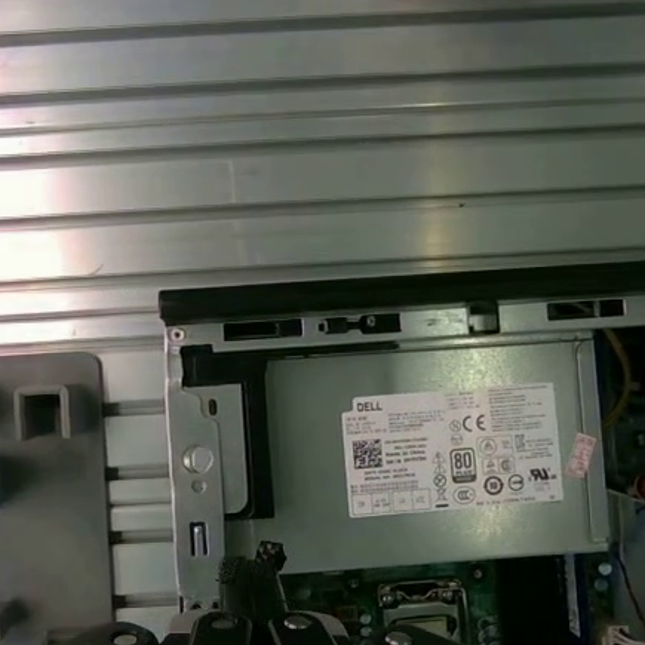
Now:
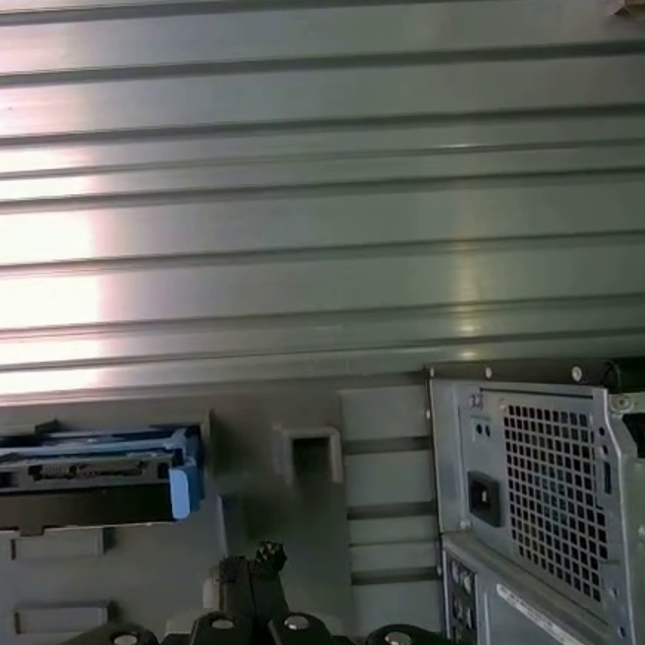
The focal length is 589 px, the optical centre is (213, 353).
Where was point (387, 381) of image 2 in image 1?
[148, 344]
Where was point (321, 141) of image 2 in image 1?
[86, 110]
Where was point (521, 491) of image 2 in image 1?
hidden
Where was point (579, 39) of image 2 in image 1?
[342, 9]
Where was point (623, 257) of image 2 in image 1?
[385, 222]
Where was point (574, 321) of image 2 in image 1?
hidden
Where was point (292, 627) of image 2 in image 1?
on the gripper
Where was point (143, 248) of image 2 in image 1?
out of view
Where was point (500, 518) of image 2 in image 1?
hidden
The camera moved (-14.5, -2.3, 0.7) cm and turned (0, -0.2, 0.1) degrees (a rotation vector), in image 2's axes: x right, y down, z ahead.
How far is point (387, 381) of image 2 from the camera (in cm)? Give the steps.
In image 1: (148, 344)
Lens distortion: small
Corrected for the turn = (148, 344) rotated by (0, 0.2, -0.1) degrees = (150, 344)
Shift in x = 150 − 387 = -237 px
Pixels from centre = 150 − 213 = -63 px
Depth = (focal length × move right − pixels from centre × move ahead) ÷ shift = (589 × (-14.5) − (-63) × 0.7) ÷ (-237) = (-8540.5 − (-44.1)) ÷ (-237) = -8496.4 ÷ (-237) = 35.8 cm
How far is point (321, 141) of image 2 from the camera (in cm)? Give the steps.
In image 1: (86, 110)
Lens distortion: small
Corrected for the turn = (86, 110) rotated by (0, 0.2, -0.1) degrees = (88, 110)
Shift in x = 88 − 321 = -233 px
Pixels from centre = 88 − 213 = -125 px
Depth = (focal length × move right − pixels from centre × move ahead) ÷ shift = (589 × (-14.5) − (-125) × 0.7) ÷ (-233) = (-8540.5 − (-87.5)) ÷ (-233) = -8453 ÷ (-233) = 36.3 cm
